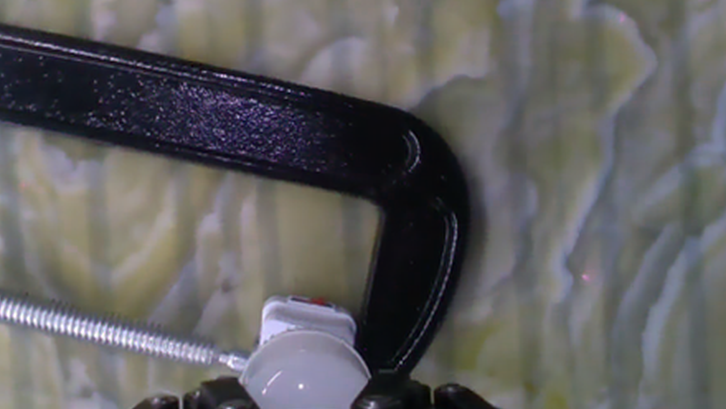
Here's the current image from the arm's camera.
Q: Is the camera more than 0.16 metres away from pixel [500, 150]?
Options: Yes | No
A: Yes
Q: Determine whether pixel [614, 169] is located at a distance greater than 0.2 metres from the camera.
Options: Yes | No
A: Yes
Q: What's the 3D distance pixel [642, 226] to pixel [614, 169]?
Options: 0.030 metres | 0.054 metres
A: 0.030 metres
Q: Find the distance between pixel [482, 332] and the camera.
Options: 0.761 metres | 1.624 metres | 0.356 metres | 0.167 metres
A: 0.356 metres
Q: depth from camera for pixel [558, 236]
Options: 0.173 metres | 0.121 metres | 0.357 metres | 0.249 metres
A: 0.357 metres
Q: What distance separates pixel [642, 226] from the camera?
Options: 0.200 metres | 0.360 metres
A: 0.360 metres
